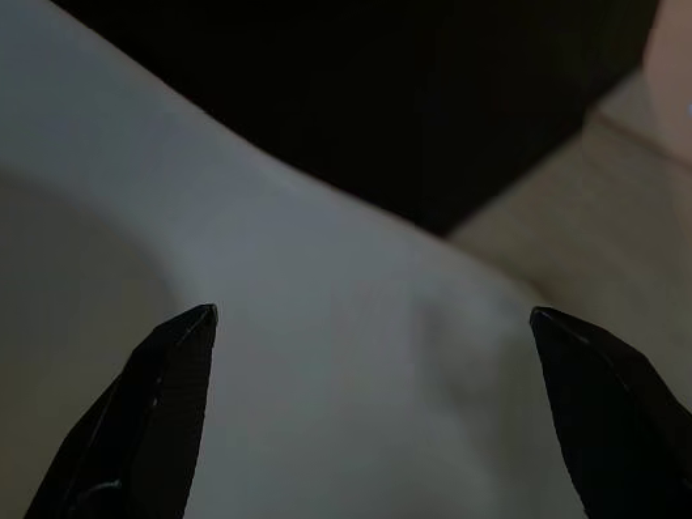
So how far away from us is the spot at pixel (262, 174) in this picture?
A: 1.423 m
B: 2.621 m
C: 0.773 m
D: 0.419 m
D
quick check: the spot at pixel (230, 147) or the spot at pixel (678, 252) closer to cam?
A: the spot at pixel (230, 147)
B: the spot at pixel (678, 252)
A
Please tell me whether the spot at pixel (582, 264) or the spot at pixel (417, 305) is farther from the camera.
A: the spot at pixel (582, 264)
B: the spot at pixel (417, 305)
A
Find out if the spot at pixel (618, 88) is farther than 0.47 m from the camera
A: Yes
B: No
A
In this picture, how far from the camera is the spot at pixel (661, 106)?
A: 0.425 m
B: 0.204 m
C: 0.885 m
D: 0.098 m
C
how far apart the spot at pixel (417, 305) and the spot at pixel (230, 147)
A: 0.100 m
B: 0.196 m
B
